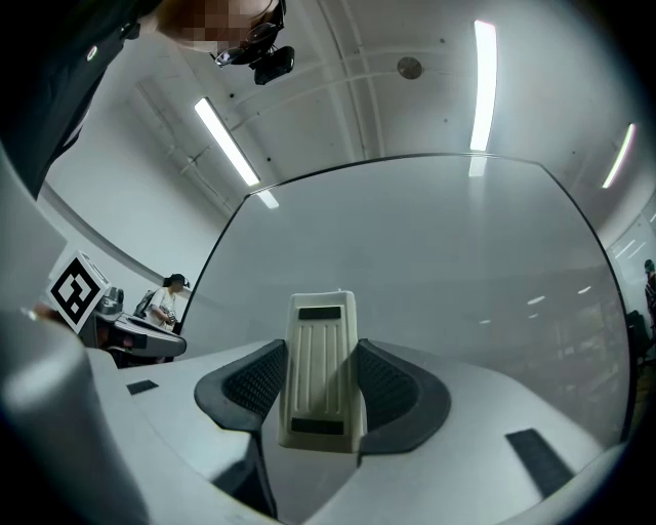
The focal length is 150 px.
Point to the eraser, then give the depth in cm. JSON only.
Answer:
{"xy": [323, 370], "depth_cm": 8.5}

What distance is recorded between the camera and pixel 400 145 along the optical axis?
1.69m

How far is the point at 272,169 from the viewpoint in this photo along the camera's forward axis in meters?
2.19

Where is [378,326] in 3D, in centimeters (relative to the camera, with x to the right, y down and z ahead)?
(7.1, 9.2, 20.2)

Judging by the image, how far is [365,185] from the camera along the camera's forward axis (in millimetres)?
384

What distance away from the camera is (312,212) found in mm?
393

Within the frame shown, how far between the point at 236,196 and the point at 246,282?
295.6 cm

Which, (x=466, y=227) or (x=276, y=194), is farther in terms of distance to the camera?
(x=276, y=194)

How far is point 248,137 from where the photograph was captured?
1.69m

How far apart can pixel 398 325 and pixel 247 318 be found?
10.93 inches

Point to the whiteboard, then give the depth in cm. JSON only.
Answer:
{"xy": [429, 276], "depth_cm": 21.2}

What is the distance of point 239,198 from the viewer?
8.499ft

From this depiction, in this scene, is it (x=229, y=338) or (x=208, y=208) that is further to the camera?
(x=208, y=208)

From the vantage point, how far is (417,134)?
152.9 centimetres

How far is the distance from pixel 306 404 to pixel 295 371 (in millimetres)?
22

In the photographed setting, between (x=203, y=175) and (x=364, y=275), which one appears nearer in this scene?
(x=364, y=275)

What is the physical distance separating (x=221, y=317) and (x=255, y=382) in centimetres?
33.6

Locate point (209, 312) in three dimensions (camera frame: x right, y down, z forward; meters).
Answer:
(-0.309, 0.133, 0.336)

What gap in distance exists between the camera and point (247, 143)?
1.75m
